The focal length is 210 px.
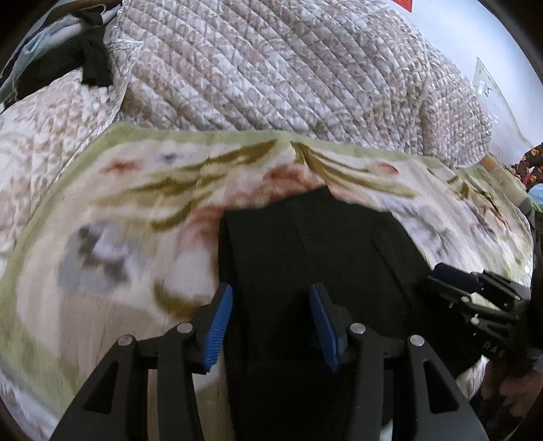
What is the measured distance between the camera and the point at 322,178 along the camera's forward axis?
0.296 meters

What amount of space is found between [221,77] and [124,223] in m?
0.359

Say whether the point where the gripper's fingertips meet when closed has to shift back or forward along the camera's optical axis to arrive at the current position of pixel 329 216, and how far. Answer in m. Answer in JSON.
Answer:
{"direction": "forward", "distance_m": 0.060}

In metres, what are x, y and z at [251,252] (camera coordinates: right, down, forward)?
(-0.011, 0.013, 0.146)

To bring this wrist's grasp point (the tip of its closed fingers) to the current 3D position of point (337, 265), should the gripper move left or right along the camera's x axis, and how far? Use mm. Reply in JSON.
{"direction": "right", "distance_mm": 52}

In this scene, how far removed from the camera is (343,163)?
360 millimetres

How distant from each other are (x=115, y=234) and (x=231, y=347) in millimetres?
148

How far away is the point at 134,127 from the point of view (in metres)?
0.327

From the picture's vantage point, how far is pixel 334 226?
18.0cm

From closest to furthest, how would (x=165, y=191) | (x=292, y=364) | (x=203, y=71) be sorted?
(x=292, y=364) < (x=165, y=191) < (x=203, y=71)

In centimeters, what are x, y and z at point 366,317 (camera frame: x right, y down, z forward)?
(6.8, 5.7, 12.3)

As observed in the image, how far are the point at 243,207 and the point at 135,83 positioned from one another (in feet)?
1.266

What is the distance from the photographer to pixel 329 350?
0.070 meters

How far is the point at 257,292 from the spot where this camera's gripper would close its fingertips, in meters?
0.007

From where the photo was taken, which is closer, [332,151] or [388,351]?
[388,351]

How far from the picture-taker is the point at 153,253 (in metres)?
0.163

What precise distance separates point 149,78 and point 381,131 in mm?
601

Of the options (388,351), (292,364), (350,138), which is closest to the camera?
(388,351)

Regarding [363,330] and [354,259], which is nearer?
[363,330]

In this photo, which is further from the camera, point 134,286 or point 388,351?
point 134,286

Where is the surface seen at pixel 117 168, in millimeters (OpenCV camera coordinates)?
(-212, -92, 231)

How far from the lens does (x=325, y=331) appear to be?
80 millimetres

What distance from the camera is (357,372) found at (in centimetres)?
5.0

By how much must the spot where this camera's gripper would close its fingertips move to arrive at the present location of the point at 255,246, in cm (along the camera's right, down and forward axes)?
(-0.8, -2.6, 1.9)

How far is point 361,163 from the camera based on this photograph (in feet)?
1.253

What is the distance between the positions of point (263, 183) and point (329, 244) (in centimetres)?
13.2

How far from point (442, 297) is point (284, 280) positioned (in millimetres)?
134
